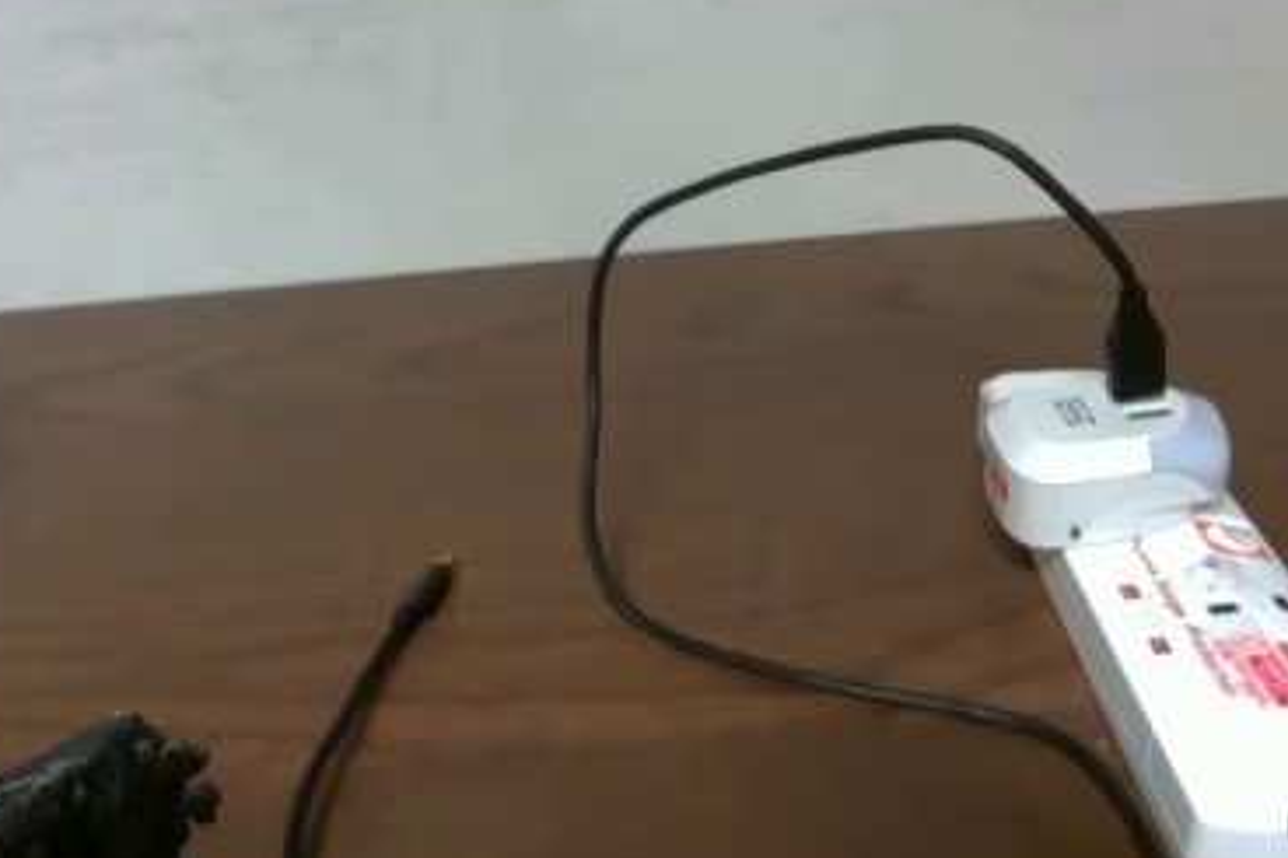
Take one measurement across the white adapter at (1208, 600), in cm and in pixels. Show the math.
Physical span ≈ 6.3 cm
Opposite edges: (1086, 665), (1278, 564)
Apparent span = √((1278 − 1086)² + (665 − 564)²) = 217 px
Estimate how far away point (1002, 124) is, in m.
0.590
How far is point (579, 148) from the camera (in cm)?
58.7
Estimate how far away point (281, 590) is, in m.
0.399
